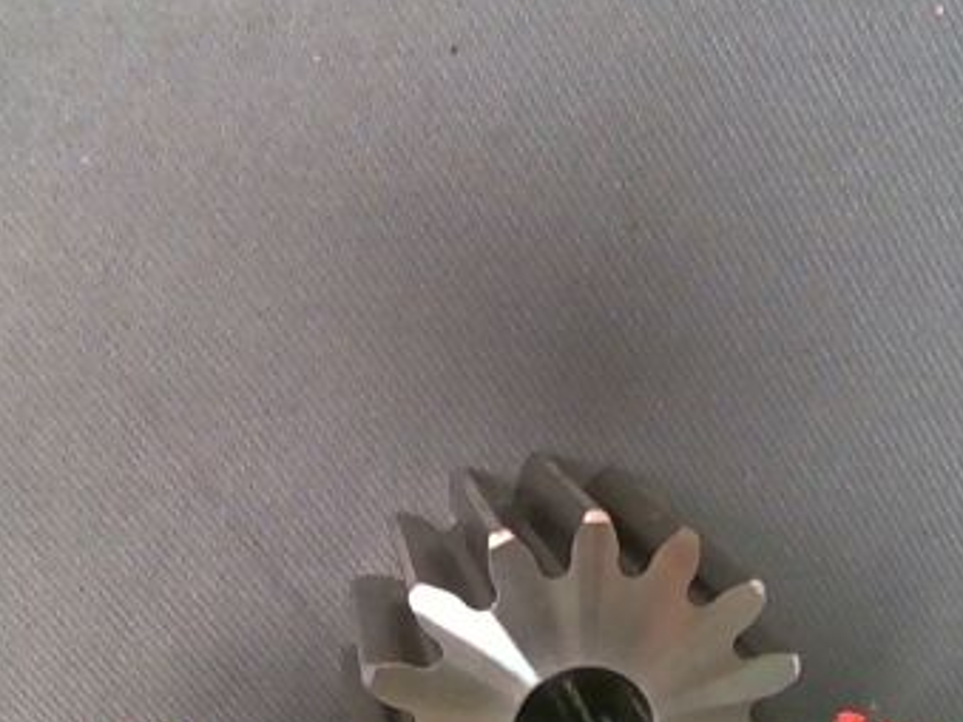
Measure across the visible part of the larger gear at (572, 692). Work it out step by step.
Real size ≈ 4.4 cm
Opposite edges: (365, 692), (776, 692)
Size in pixels = 776 - 365 = 411 px
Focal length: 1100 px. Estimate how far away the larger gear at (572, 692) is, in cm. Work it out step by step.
Distance = focal length * real size / size in pixels = 1100 * 4.4 / 411 = 11.8 cm
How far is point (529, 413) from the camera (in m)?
0.140
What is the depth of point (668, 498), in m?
0.144
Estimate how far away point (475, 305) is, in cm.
13.6
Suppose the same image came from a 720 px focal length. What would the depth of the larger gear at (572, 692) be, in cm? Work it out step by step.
Distance = focal length * real size / size in pixels = 720 * 4.4 / 411 = 7.7 cm
